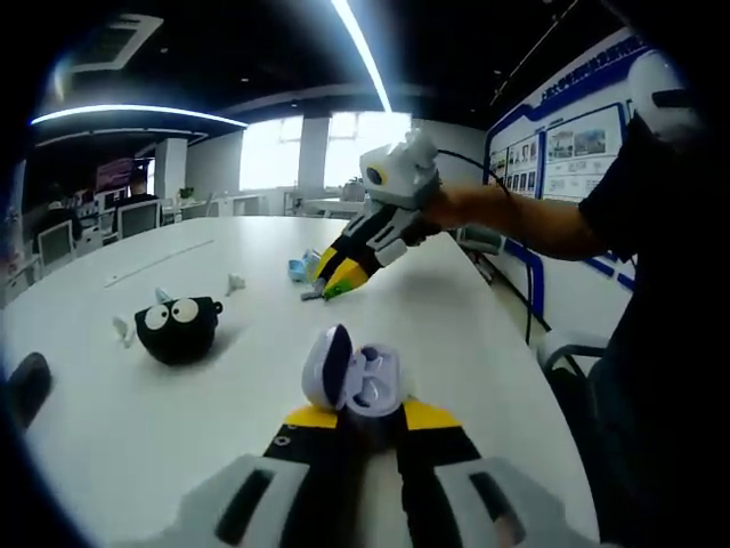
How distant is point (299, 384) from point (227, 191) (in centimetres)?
613.1

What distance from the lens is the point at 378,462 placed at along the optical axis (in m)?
0.092

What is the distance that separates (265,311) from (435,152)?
0.229m

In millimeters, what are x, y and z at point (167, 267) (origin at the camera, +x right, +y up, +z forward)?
(-340, 36, 293)

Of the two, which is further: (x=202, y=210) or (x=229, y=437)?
(x=202, y=210)

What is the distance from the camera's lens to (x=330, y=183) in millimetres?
4446

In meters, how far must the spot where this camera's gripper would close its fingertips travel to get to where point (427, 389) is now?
0.044

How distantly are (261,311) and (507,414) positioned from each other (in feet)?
0.715

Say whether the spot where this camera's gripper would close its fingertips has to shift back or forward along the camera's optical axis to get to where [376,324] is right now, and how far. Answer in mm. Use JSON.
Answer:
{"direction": "forward", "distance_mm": 85}

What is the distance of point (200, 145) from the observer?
4292mm

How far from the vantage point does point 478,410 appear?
0.123 m

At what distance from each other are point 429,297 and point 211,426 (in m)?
0.245

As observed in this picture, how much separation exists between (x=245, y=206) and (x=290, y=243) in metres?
4.629

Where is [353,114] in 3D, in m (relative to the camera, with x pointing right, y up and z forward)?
(-0.365, 3.513, 3.917)

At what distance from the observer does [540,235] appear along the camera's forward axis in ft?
0.920

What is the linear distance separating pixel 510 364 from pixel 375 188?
0.721ft

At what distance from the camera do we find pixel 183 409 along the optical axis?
3.75 inches

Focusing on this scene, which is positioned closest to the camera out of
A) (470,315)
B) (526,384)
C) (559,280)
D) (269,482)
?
(269,482)

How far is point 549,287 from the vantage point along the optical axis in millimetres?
1688

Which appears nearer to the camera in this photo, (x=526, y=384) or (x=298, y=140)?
(x=526, y=384)

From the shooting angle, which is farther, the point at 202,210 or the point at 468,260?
the point at 202,210

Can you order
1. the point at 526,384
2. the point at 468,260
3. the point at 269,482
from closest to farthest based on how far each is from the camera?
the point at 269,482
the point at 526,384
the point at 468,260

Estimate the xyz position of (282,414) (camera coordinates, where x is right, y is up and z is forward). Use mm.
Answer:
(-49, -69, 112)

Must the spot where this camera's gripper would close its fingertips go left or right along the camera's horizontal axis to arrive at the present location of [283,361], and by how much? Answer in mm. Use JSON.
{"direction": "left", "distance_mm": 58}

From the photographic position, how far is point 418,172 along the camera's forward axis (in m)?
0.221

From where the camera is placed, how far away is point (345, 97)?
340.8 centimetres

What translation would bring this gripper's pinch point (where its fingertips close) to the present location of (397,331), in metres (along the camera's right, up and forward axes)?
(0.025, 0.014, 0.078)
